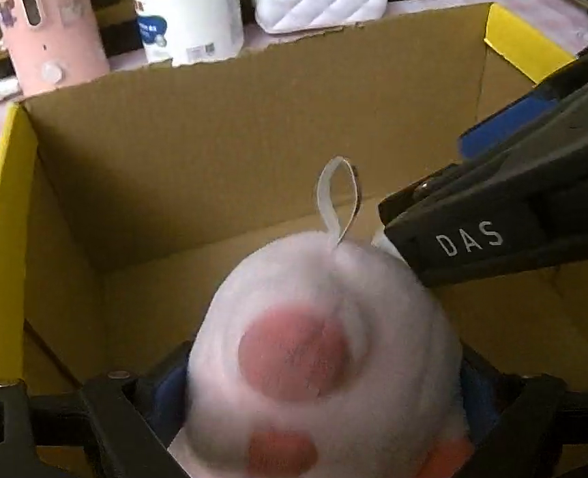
1. Is the camera closer to the open cardboard box @ (212, 110) than to the pink plush toy @ (320, 356)? (yes/no)
no
2. 20 centimetres: is pixel (402, 356) farther than that from the camera? (yes/no)
no
3. How far do you reckon the open cardboard box @ (212, 110) is from the pink plush toy @ (320, 356)? Round it. Tell me briefly.
Best guess: 15 centimetres.
4. Pixel (524, 474) — depth? Round it. Tell me briefly.
About 6 centimetres.
5. If I drew a straight line from pixel (230, 249) to pixel (391, 87), how long would it be? Round it. Tell me briefly.
About 12 centimetres, straight-line.
6. If I'm looking through this camera, how far away is pixel (230, 249)? Round it. Tell me briefly.
Roughly 28 centimetres from the viewpoint.
7. Pixel (391, 87) — depth? Round it. Answer in a sentence.
The depth is 24 centimetres.
